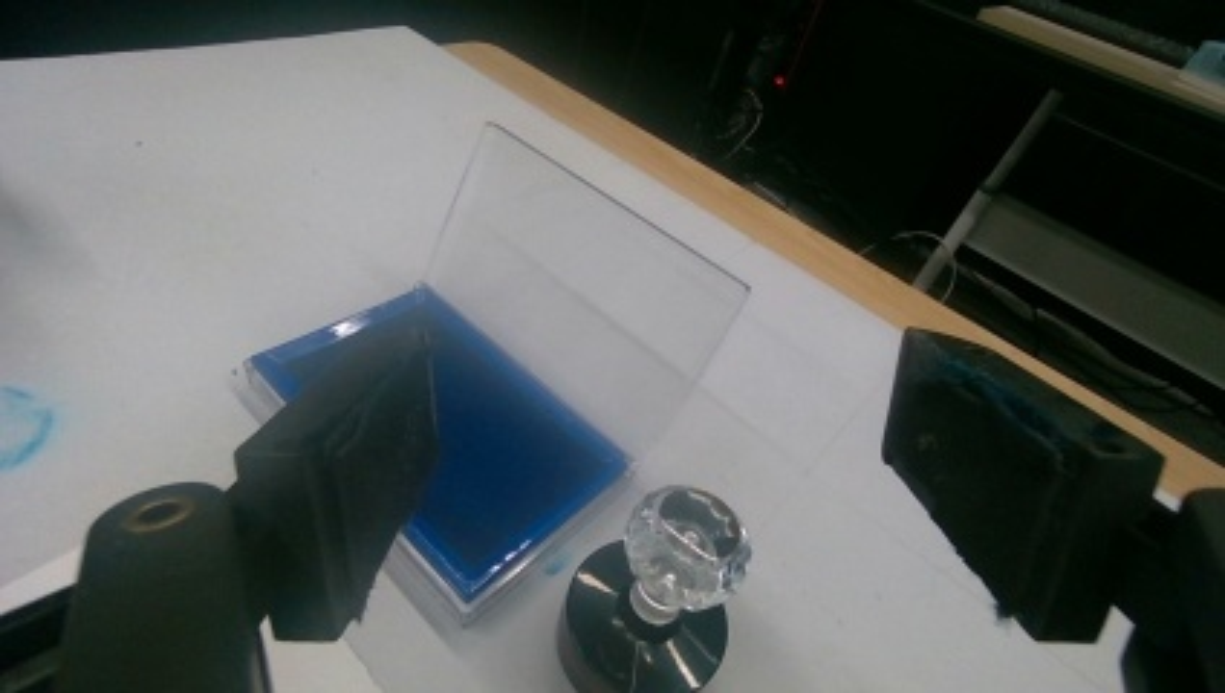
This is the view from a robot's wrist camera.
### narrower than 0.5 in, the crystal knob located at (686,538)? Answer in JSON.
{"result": false}

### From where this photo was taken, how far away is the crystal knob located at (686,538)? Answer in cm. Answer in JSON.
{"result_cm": 16.4}

